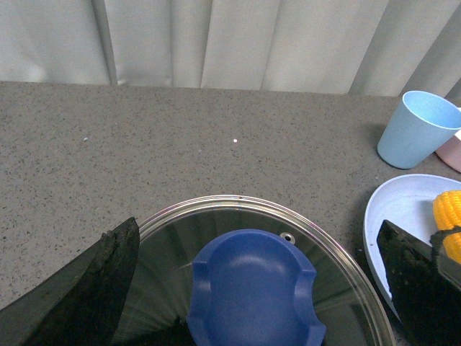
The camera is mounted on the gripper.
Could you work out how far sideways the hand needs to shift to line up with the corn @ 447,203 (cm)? 22.3cm right to line up with the corn @ 447,203.
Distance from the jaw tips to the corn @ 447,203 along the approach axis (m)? 0.171m from the fingertips.
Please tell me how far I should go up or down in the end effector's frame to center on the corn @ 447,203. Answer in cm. The up/down move of the end effector in its own frame that lines it up with the corn @ 447,203 is 11.0cm down.
